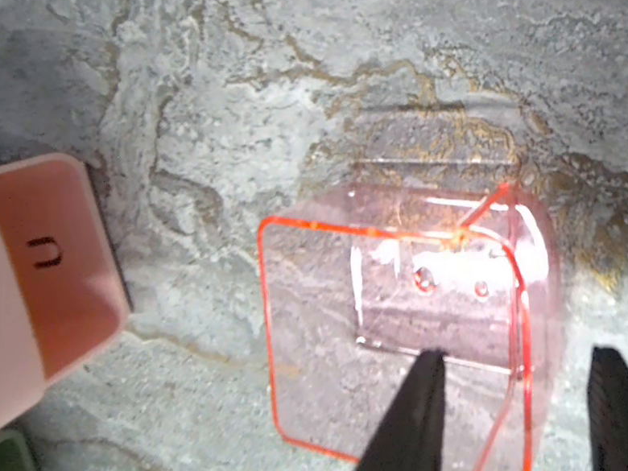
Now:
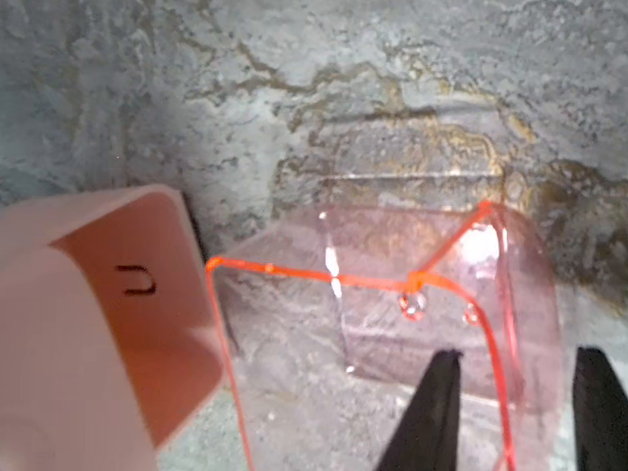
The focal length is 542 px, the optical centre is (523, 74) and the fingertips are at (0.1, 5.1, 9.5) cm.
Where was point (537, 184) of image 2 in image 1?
[548, 173]
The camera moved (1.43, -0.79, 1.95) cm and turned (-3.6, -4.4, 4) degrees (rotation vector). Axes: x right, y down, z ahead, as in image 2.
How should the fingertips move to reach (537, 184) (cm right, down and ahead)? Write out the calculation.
In image 1: (548, 173)
Lens distortion: small
Without the rotation = (548, 173) rotated by (3.6, 4.4, -4) degrees = (595, 135)
Disparity in x = 595 − 537 = 58 px
Pixels from centre = 595 − 523 = 72 px
Depth = (focal length × move right − pixels from centre × move ahead) ÷ disparity = (542 × 1.43 − 72 × 1.95) ÷ 58 = (775.06 − 140.4) ÷ 58 = 634.66 ÷ 58 = 10.9 cm
Right of the camera = (x − centre x) × depth ÷ focal length = (537 − 523) × 10.9 ÷ 542 = 0.3 cm
Down from the camera = (y − centre y) × depth ÷ focal length = (184 − 74) × 10.9 ÷ 542 = 2.2 cm
Offset = (right, down, depth) − fingertips = (0.3, 2.2, 10.9) − (0.1, 5.1, 9.5) = (0.2, -2.9, 1.4) cm
Between the fingers? no
